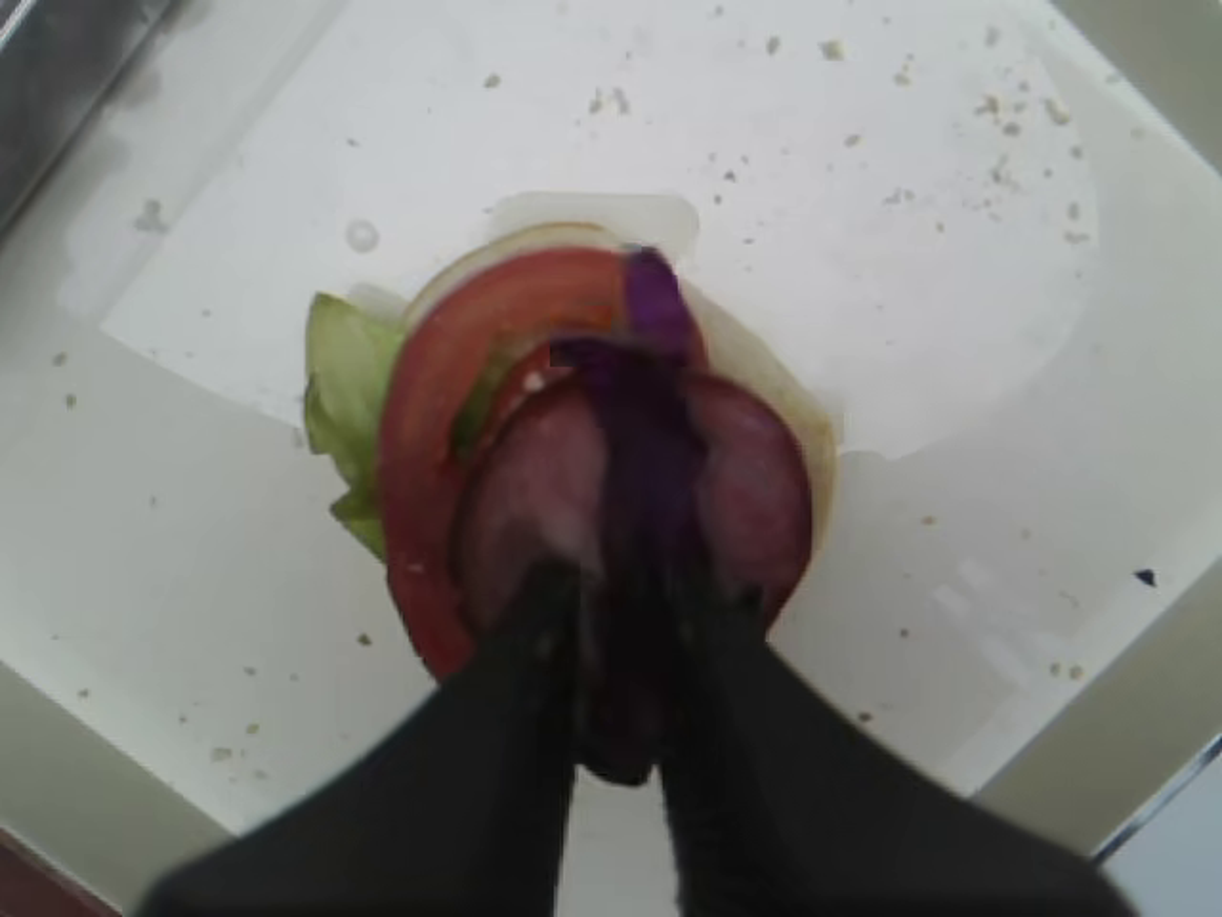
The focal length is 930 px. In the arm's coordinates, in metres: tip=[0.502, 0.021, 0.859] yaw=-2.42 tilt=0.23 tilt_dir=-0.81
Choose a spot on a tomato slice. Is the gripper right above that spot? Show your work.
Tomato slice: pixel (430, 438)
Spot straight below the gripper: (618, 504)
Error right in the picture ≈ -0.032 m
Error up in the picture ≈ 0.019 m
Picture right, in the arm's axes = (cos(yaw), sin(yaw)) = (cos(-2.42), sin(-2.42)) = (-0.751, -0.661)
Picture up, in the arm's axes = (-sin(yaw), cos(yaw)) = (0.661, -0.751)
Move = error right × picture right + error up × picture up = -0.032 × (-0.751, -0.661) + 0.019 × (0.661, -0.751) = (0.037, 0.007) m
Target = tip + move = (0.502, 0.021) + (0.037, 0.007) = (0.539, 0.028) m
Length of the move = √(0.037² + 0.007²) = 0.038 m
Lined up (within 0.02 m)? 0.038 ≥ 0.02, so no
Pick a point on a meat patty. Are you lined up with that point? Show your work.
Meat patty: pixel (755, 497)
Spot straight below the gripper: (618, 504)
Error right in the picture ≈ 0.022 m
Error up in the picture ≈ 0.010 m
Picture right, in the arm's axes = (cos(yaw), sin(yaw)) = (cos(-2.42), sin(-2.42)) = (-0.751, -0.661)
Picture up, in the arm's axes = (-sin(yaw), cos(yaw)) = (0.661, -0.751)
Move = error right × picture right + error up × picture up = 0.022 × (-0.751, -0.661) + 0.010 × (0.661, -0.751) = (-0.010, -0.022) m
Target = tip + move = (0.502, 0.021) + (-0.010, -0.022) = (0.492, -0.001) m
Length of the move = √((-0.010)² + (-0.022)²) = 0.024 m
Lined up (within 0.02 m)? 0.024 ≥ 0.02, so no
